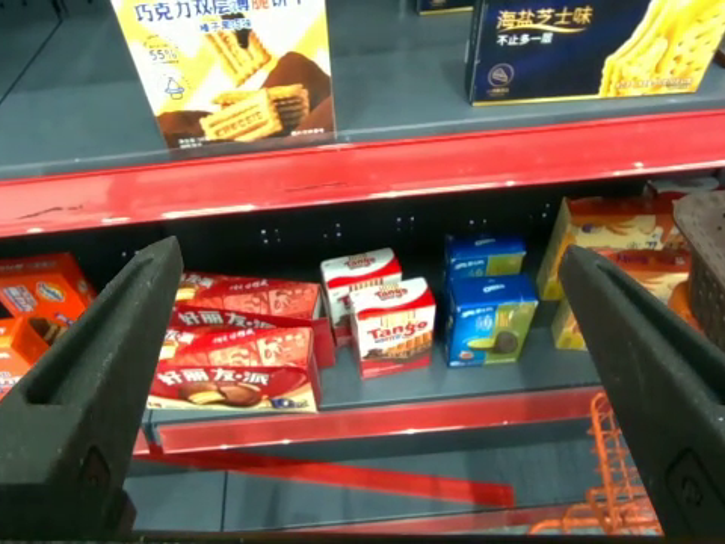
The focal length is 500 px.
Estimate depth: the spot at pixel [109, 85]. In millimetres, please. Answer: 403 millimetres
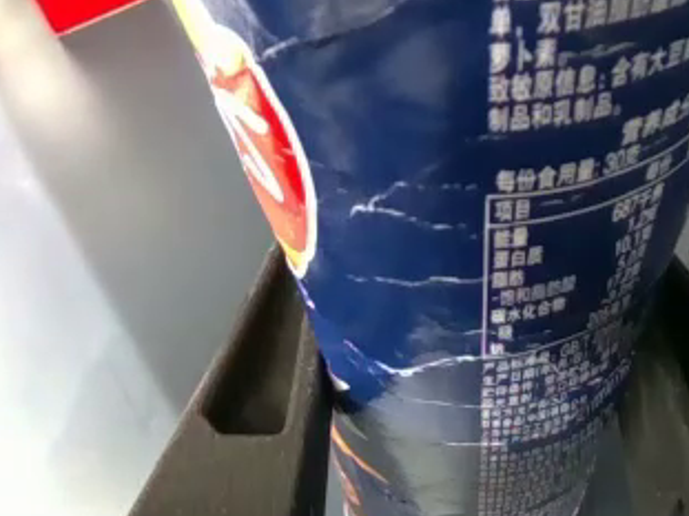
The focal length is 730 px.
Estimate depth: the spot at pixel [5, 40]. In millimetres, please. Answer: 435 millimetres
